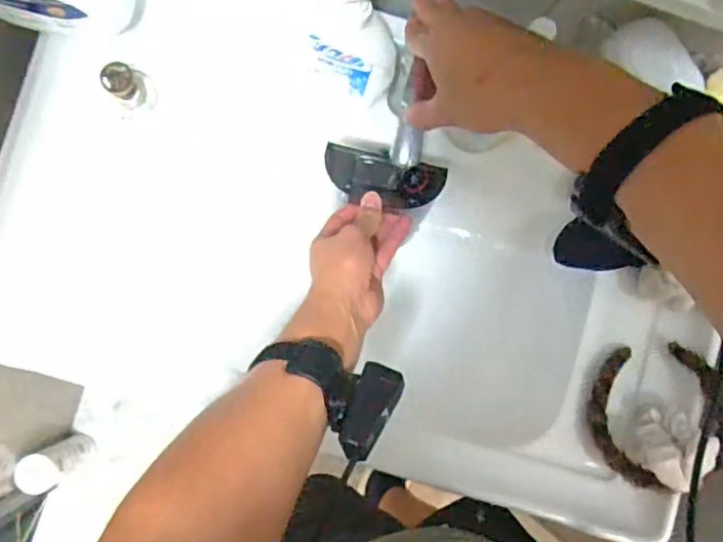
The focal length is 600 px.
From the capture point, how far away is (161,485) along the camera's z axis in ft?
1.08

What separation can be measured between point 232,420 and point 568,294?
1.573ft

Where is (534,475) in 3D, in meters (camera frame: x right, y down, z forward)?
(0.193, 0.230, 0.665)

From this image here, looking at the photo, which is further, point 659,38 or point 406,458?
point 406,458

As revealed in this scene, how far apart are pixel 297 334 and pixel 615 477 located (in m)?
0.43

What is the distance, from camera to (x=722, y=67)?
1.894 feet

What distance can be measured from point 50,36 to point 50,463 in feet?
2.79

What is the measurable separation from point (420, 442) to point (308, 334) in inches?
11.15

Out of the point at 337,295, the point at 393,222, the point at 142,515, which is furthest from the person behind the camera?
the point at 393,222

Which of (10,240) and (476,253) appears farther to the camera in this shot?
(476,253)

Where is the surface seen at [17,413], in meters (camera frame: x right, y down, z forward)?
(-0.608, 0.252, 1.022)

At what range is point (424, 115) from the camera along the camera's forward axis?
0.46 metres

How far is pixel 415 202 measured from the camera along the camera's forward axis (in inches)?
23.99

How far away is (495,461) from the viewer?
67.6 centimetres

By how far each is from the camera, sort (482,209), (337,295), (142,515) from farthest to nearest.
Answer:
(482,209) → (337,295) → (142,515)

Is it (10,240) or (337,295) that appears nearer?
(337,295)

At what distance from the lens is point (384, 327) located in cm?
81.0

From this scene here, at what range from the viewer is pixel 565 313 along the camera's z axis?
719mm

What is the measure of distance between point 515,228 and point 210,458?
504 millimetres

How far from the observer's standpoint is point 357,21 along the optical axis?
563 mm

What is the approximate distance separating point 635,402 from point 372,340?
1.071 feet

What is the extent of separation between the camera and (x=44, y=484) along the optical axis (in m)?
1.14

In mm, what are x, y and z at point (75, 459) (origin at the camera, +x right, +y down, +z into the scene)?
(-598, 394, 1207)
